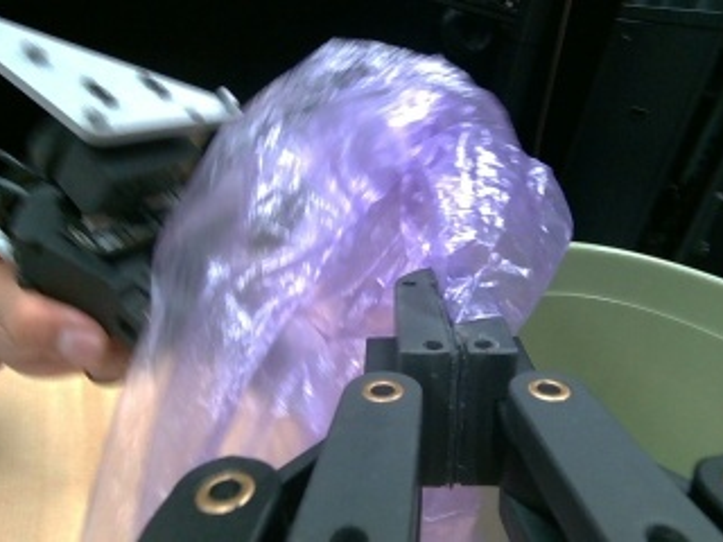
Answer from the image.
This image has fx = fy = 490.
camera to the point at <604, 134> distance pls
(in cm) Close to 143.9 cm.
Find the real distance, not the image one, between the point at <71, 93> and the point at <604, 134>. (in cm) Approximately 156.1 cm.
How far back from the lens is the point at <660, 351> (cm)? That's 28.1 cm.
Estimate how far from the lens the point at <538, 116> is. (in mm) Its depth is about 1424 mm.
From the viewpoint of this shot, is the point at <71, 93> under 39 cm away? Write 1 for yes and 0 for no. 1
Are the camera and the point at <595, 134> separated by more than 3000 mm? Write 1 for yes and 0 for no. 0
